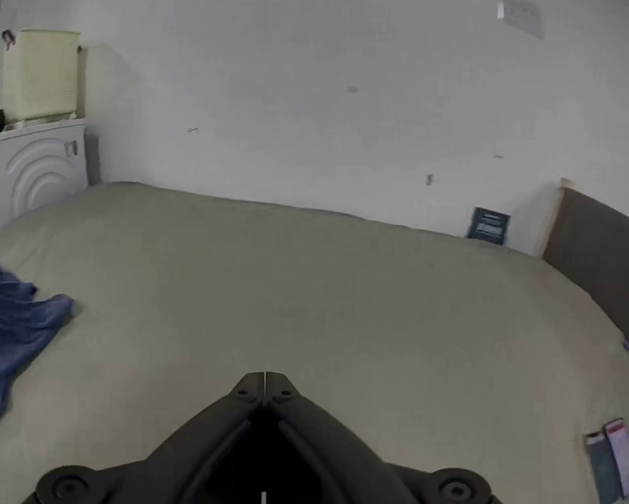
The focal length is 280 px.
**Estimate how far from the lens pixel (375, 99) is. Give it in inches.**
36.0 in from the camera.

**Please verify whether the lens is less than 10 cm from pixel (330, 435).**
yes

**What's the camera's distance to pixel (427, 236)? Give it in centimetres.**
That's 96.6 cm.

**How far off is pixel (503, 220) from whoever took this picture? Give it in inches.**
Close to 39.9 in.

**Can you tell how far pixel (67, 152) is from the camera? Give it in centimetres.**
88.8 cm or so.

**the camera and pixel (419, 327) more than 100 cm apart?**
no

